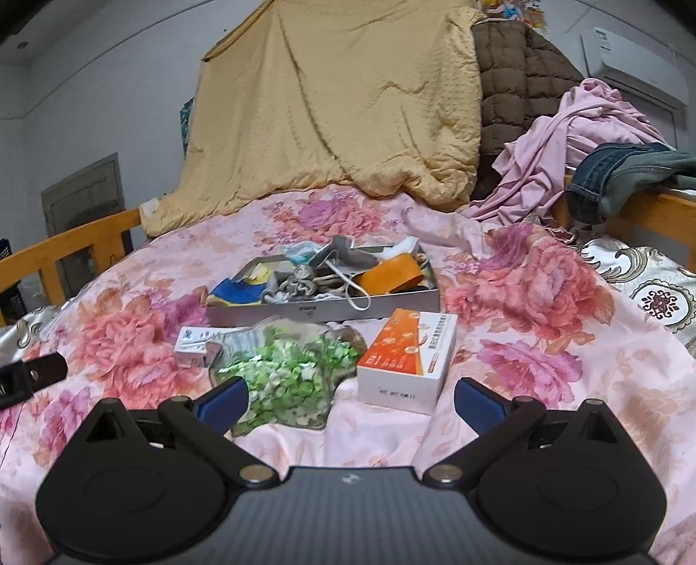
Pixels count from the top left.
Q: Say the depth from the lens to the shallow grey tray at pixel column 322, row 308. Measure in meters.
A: 0.444 m
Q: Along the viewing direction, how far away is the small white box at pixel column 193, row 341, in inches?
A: 14.4 in
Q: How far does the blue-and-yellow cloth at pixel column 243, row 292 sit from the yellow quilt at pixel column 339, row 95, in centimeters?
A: 87.1 cm
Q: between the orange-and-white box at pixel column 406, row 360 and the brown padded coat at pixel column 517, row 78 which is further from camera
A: The brown padded coat
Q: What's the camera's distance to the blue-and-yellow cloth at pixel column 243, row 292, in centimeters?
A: 58.1 cm
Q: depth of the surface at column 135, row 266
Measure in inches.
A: 20.4 in
